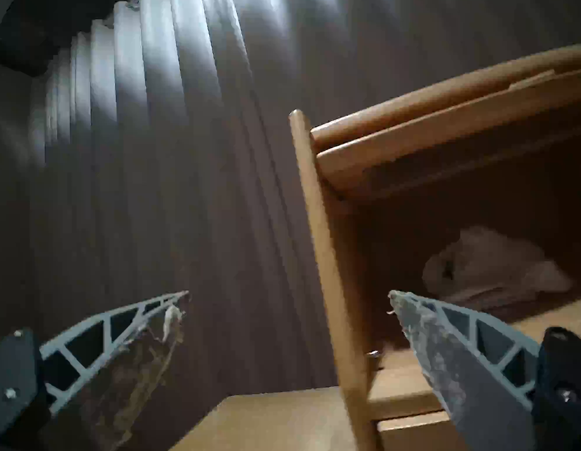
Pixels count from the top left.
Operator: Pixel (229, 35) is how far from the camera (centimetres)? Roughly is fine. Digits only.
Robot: 122
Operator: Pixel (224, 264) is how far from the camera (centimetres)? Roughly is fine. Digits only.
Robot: 116
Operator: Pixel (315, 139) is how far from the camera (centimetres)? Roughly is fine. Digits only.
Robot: 25
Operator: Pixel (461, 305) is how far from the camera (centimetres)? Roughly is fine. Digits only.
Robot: 25
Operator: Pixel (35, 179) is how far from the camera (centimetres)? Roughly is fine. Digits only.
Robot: 161
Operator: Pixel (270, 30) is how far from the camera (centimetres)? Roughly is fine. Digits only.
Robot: 119
